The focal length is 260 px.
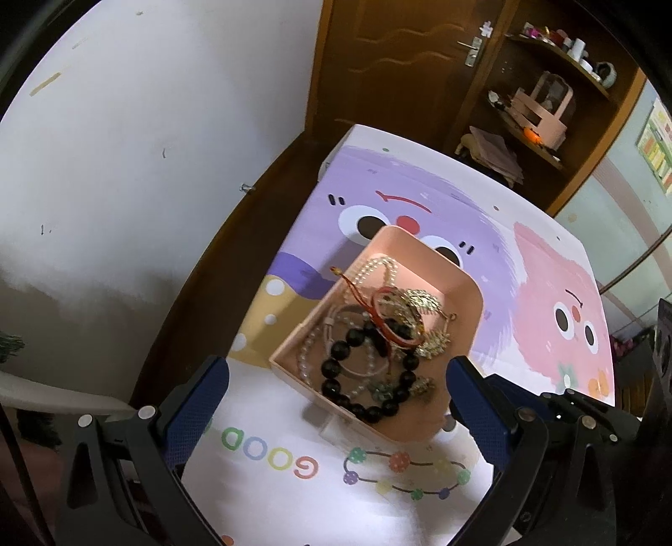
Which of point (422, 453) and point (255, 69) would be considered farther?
point (255, 69)

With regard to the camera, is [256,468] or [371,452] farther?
[371,452]

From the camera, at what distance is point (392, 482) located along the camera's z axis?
17.1 cm

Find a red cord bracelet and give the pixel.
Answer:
[390,323]

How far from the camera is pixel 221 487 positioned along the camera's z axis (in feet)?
0.483

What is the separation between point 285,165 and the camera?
4.327 ft

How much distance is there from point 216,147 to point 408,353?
0.859 metres

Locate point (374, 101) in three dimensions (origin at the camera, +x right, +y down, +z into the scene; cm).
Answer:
(22.9, -105.6, 120.0)

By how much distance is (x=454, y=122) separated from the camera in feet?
3.759

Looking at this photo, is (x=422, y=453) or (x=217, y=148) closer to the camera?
(x=422, y=453)

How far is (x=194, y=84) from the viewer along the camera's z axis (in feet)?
1.505

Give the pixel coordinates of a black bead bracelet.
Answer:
(336, 370)

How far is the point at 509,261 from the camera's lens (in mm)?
329

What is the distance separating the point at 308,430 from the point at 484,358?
0.652 ft

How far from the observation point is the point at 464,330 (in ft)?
0.748

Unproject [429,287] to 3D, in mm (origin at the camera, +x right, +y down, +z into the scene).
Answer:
(106, 3, 274)

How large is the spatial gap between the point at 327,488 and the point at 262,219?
1.095m

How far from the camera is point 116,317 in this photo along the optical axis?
510 millimetres

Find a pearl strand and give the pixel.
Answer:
(378, 268)

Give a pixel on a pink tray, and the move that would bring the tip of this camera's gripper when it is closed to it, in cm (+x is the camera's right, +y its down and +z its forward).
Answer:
[470,289], offset (13.9, -3.0, 10.9)

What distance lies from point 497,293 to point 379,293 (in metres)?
0.189
